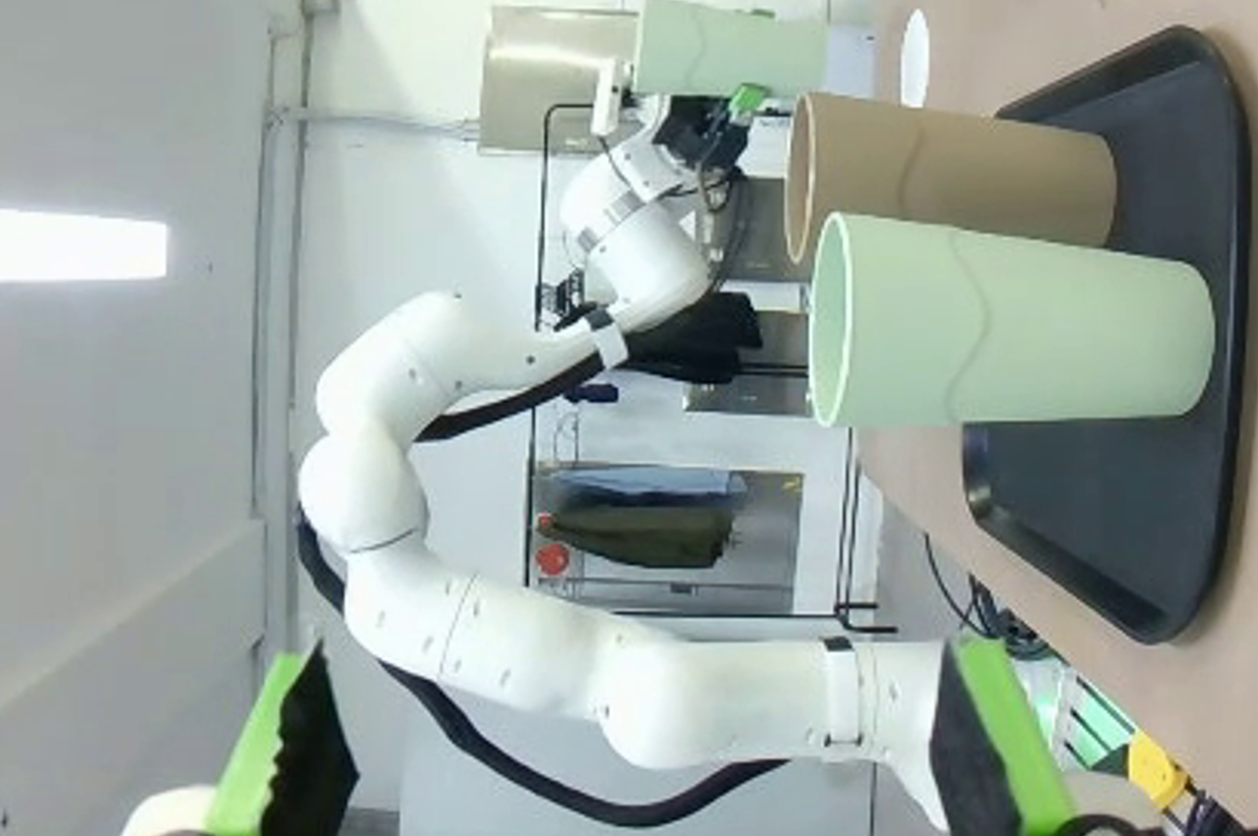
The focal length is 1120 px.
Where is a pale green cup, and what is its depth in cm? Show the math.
Location: (939, 327)
Edges: (1011, 238), (1011, 419)
Apparent size = 419 − 238 = 181 px
Physical size ≈ 7.1 cm
Depth = focal length × physical size ÷ apparent size = 1120 × 7.1 ÷ 181 = 43.9 cm
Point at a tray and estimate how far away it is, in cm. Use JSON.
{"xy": [1111, 505], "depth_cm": 49.9}
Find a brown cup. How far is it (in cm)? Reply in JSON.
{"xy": [865, 158], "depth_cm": 50.1}
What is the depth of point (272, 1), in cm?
418.6
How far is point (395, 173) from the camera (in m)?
4.476
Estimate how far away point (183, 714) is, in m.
3.475
